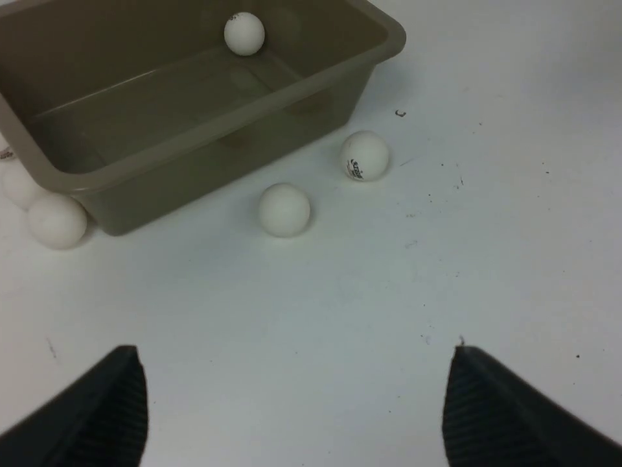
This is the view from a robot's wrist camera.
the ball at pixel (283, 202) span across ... 3.8 centimeters.
